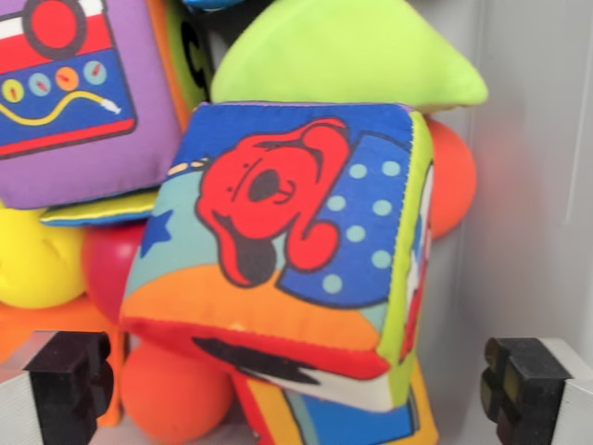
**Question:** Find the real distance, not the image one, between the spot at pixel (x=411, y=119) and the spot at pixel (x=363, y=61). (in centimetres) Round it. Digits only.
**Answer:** 3

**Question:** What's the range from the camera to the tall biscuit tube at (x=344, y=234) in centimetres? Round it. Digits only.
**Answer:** tall biscuit tube not visible

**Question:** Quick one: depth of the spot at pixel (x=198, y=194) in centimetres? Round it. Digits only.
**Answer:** 14

